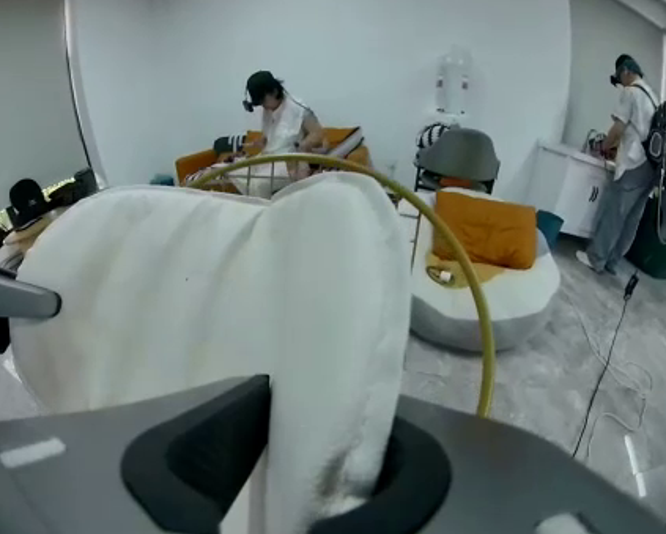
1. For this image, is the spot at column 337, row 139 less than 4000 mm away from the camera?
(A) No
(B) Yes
B
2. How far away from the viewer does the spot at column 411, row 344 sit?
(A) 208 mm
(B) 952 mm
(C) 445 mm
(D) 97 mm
B
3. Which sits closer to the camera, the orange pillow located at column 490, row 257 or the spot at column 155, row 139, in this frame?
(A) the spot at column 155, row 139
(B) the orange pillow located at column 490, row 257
B
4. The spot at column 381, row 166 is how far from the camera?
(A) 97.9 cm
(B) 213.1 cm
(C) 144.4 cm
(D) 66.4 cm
B
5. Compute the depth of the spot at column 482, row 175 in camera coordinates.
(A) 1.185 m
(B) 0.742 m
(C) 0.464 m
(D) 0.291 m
A
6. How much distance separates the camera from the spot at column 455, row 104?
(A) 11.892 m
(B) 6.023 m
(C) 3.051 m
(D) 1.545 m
D
